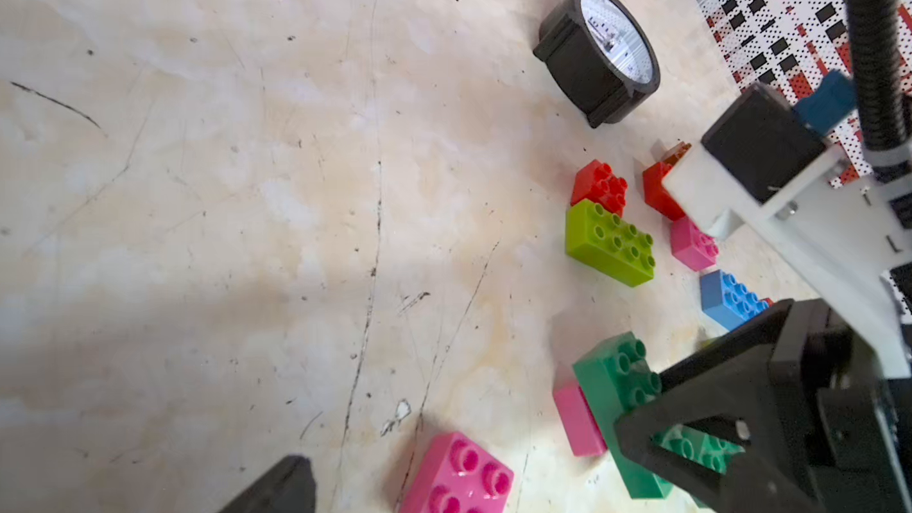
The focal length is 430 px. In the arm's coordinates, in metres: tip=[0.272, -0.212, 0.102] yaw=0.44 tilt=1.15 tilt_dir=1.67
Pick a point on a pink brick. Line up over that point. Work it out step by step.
Pink brick: pixel (452, 510)
Going straight down, the gripper lands at: (364, 497)
Gap right in the image: about 0.026 m
Gap up in the image: about -0.003 m
Image right, in the arm's axes = (cos(yaw), sin(yaw)) = (cos(0.44), sin(0.44)) = (0.905, 0.426)
Image up, in the arm's axes = (-sin(yaw), cos(yaw)) = (-0.426, 0.905)
Move = gap right * image right + gap up * image up = 0.026 * (0.905, 0.426) + (-0.003) * (-0.426, 0.905) = (0.025, 0.008) m
Goal = tip + move = (0.272, -0.212) + (0.025, 0.008) = (0.297, -0.204) m
Length of the move = sqrt(0.025^2 + 0.008^2) = 0.026 m
Lined up before moving (within 0.02 m)? 0.026 >= 0.02, so no
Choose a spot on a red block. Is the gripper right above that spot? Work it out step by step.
Red block: pixel (597, 186)
Going straight down, the gripper lands at: (364, 497)
Gap right in the image: about 0.116 m
Gap up in the image: about 0.172 m
Image right, in the arm's axes = (cos(yaw), sin(yaw)) = (cos(0.44), sin(0.44)) = (0.905, 0.426)
Image up, in the arm's axes = (-sin(yaw), cos(yaw)) = (-0.426, 0.905)
Move = gap right * image right + gap up * image up = 0.116 * (0.905, 0.426) + 0.172 * (-0.426, 0.905) = (0.032, 0.205) m
Goal = tip + move = (0.272, -0.212) + (0.032, 0.205) = (0.304, -0.007) m
Length of the move = sqrt(0.032^2 + 0.205^2) = 0.207 m
Lined up (within 0.02 m)? 0.207 >= 0.02, so no
